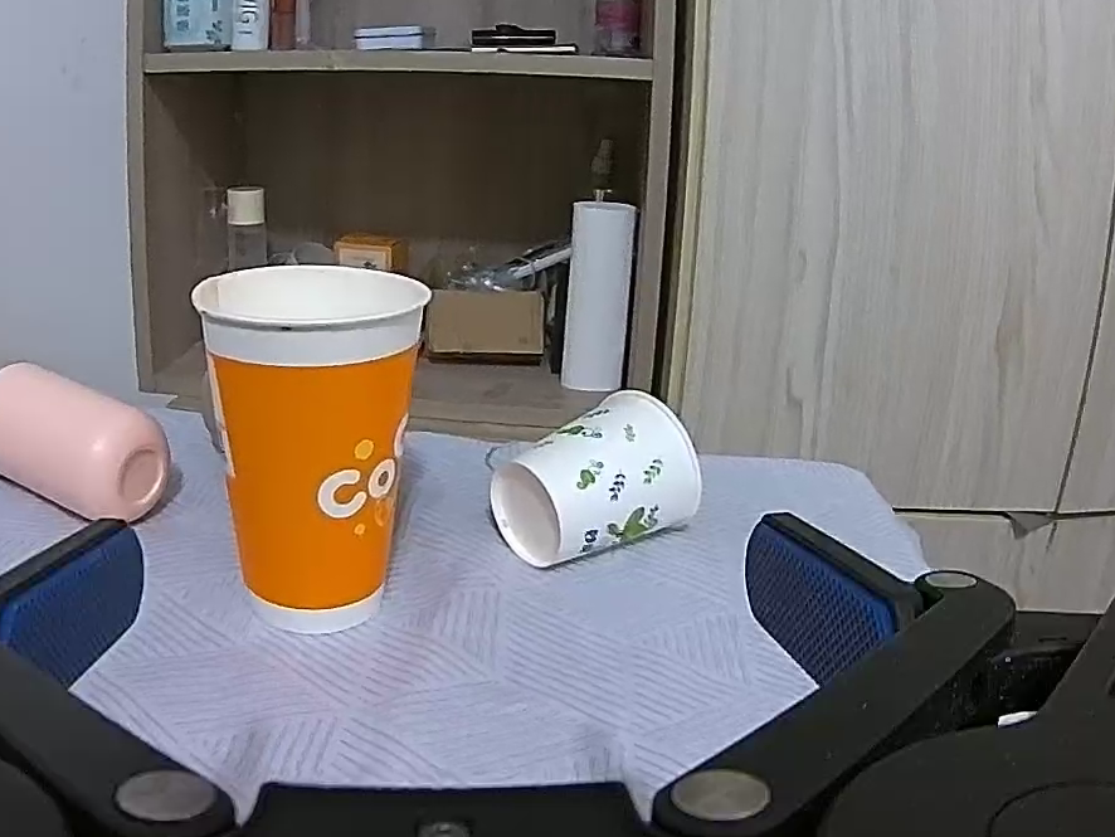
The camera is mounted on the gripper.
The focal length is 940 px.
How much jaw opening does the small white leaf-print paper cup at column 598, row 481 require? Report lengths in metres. Approximately 0.061 m.
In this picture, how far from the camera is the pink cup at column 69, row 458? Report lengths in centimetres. Approximately 41.6 cm.
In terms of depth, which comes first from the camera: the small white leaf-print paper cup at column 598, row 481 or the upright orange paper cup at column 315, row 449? The upright orange paper cup.
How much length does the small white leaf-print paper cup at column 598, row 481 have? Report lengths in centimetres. Approximately 10.0 cm.
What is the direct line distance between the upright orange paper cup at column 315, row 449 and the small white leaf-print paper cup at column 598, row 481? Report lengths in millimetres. Approximately 137 mm.
